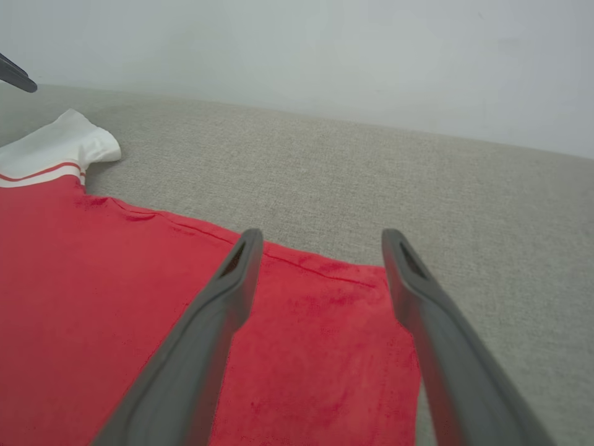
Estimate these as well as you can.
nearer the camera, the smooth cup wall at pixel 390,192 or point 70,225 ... Not in frame.
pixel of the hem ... 320,297
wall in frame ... Yes.
